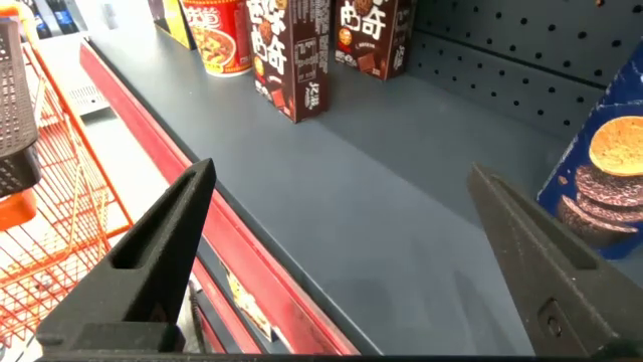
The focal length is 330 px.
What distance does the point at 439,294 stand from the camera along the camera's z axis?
0.221 metres

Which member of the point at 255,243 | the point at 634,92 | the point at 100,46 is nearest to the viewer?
the point at 634,92

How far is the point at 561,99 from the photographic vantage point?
0.339 meters

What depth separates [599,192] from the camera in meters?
0.220

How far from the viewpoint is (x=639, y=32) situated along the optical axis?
278mm

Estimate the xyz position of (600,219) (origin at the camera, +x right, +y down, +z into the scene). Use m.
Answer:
(0.194, 0.026, 0.226)

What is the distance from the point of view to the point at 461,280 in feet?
0.745

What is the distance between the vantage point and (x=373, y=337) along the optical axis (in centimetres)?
20.4

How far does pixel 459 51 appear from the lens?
0.395 m

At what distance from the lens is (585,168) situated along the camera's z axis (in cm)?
22.4

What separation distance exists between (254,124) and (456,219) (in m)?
0.227

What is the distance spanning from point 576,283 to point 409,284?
0.161m

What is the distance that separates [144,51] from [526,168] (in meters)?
0.534

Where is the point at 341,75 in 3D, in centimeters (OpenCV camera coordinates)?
(2.8, -14.1, 43.8)

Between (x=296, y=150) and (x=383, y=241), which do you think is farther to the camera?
(x=296, y=150)

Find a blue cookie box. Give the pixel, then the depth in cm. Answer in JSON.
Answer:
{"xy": [603, 172], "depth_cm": 21.4}

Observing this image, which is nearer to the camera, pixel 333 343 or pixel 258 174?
pixel 333 343

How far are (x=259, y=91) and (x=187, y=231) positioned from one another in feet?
1.081
